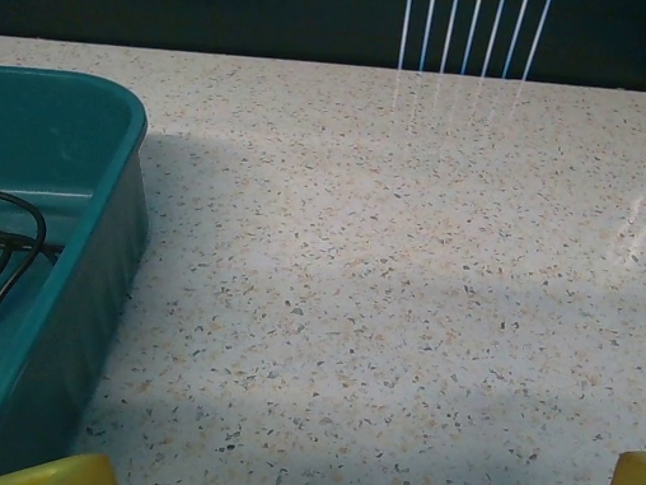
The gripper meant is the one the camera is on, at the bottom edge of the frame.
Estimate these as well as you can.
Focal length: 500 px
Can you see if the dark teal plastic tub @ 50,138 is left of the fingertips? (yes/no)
Yes.
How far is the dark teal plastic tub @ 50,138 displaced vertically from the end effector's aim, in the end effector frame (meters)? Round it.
Looks like 0.03 meters up.
